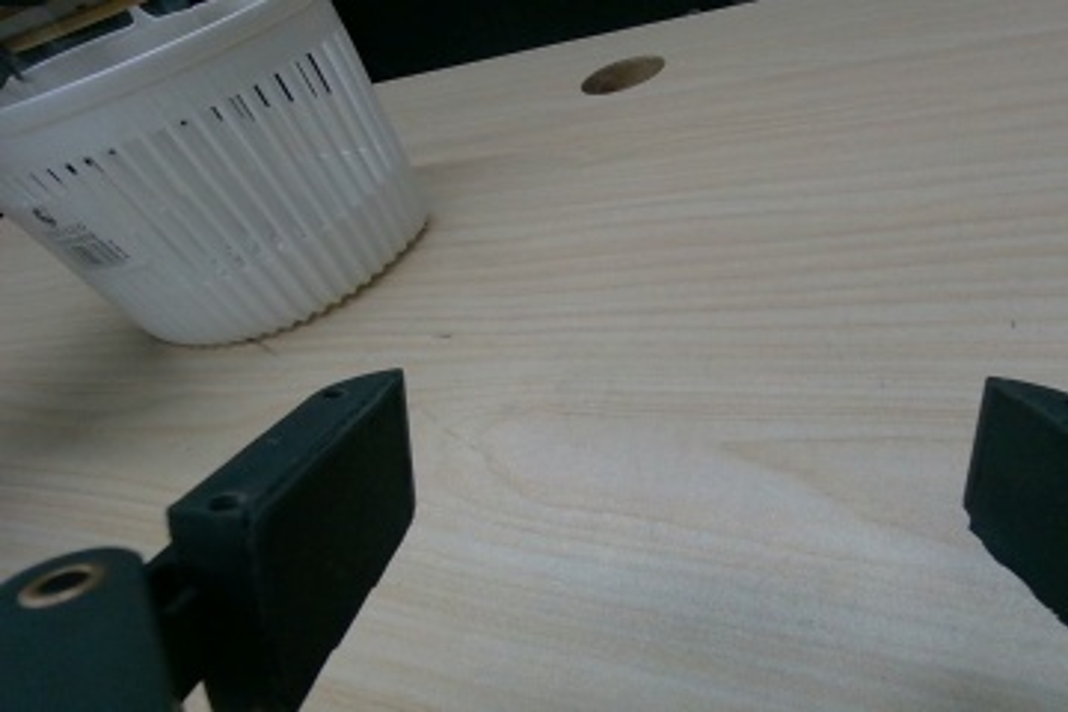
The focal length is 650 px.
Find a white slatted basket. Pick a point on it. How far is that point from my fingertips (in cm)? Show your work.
Where the fingertips would meet: pixel (678, 393), depth ≈ 11.2 cm
White slatted basket: pixel (206, 176), depth ≈ 21.3 cm
Forward = object depth − fingertip depth = 21.3 − 11.2 = 10.1 cm
Right of the fingertips ≈ -14.9 cm
Down from the fingertips ≈ -6.6 cm
Straight-line distance = √(forward² + right² + down²) = √(10.1² + (-14.9)² + (-6.6)²) = 19.2 cm
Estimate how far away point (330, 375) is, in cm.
22.7
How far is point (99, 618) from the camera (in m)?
0.051
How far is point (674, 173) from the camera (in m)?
0.264
